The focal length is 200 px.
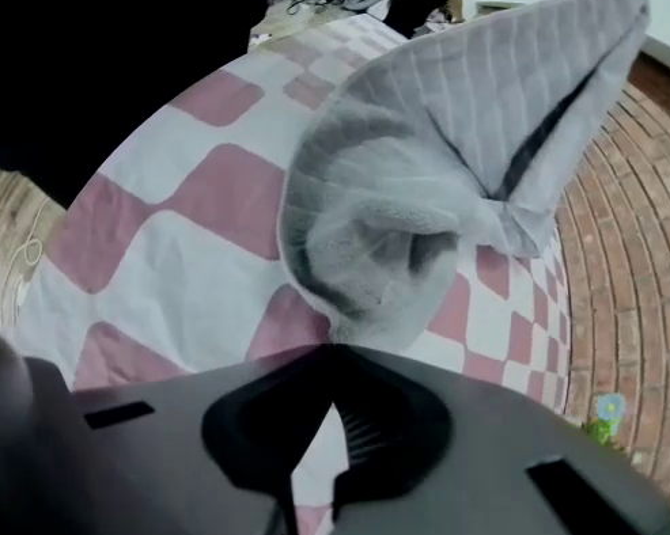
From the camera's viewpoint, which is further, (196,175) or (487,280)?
(487,280)

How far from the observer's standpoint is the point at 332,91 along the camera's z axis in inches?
6.76

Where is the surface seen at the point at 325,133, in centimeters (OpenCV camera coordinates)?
(-0.9, -11.3, 15.2)

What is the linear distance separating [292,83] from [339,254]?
0.588 ft

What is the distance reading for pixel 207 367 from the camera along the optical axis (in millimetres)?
95

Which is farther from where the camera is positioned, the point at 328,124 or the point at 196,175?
the point at 328,124

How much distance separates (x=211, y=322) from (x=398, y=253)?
0.441ft

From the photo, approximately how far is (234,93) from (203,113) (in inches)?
1.47

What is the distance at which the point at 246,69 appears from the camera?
138 millimetres

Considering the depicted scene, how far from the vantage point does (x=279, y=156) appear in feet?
0.44

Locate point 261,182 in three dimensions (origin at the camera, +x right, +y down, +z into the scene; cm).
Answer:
(-5.0, -5.6, 12.6)

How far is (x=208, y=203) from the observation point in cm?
11.0

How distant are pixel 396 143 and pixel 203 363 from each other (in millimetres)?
239

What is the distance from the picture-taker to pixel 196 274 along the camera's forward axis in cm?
10.2

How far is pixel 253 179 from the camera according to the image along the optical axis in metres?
0.12

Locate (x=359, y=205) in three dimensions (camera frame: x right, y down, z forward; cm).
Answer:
(1.8, -4.6, 14.6)

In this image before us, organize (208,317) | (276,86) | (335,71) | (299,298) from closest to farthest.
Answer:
(208,317) → (299,298) → (276,86) → (335,71)

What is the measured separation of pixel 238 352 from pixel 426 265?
146 mm

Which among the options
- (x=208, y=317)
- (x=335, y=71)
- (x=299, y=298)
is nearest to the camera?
(x=208, y=317)

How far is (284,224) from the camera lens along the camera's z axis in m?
0.14

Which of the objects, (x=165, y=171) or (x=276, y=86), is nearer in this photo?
(x=165, y=171)

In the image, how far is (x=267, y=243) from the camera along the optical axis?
0.393 ft

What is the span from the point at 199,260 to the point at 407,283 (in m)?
0.14
